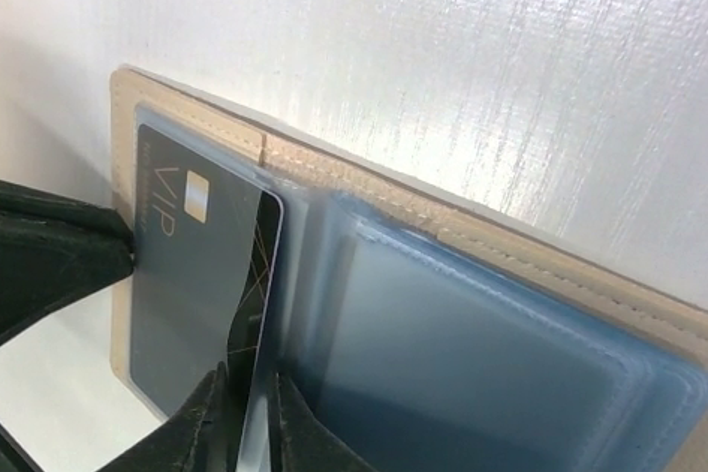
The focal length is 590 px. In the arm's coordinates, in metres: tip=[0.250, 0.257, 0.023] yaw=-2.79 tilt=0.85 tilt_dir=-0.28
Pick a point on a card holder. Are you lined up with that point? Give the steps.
Card holder: pixel (698, 348)
Going straight down, the gripper lands at: (248, 385)
Offset right in the picture ≈ 0.087 m
Offset up in the picture ≈ 0.037 m
Picture right, in the arm's axes = (cos(yaw), sin(yaw)) = (cos(-2.79), sin(-2.79)) = (-0.939, -0.344)
Picture up, in the arm's axes = (-sin(yaw), cos(yaw)) = (0.344, -0.939)
Move = offset right × picture right + offset up × picture up = 0.087 × (-0.939, -0.344) + 0.037 × (0.344, -0.939) = (-0.069, -0.065) m
New position = tip + move = (0.250, 0.257) + (-0.069, -0.065) = (0.181, 0.192) m
Distance to move = √((-0.069)² + (-0.065)²) = 0.095 m
Lined up (within 0.02 m)? 0.095 ≥ 0.02, so no
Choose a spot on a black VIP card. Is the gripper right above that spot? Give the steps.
Black VIP card: pixel (205, 222)
Going straight down, the gripper lands at: (248, 385)
Offset right in the picture ≈ -0.014 m
Offset up in the picture ≈ 0.040 m
Picture right, in the arm's axes = (cos(yaw), sin(yaw)) = (cos(-2.79), sin(-2.79)) = (-0.939, -0.344)
Picture up, in the arm's axes = (-sin(yaw), cos(yaw)) = (0.344, -0.939)
Move = offset right × picture right + offset up × picture up = -0.014 × (-0.939, -0.344) + 0.040 × (0.344, -0.939) = (0.027, -0.033) m
New position = tip + move = (0.250, 0.257) + (0.027, -0.033) = (0.277, 0.224) m
Distance to move = √(0.027² + (-0.033)²) = 0.043 m
Lined up (within 0.02 m)? 0.043 ≥ 0.02, so no
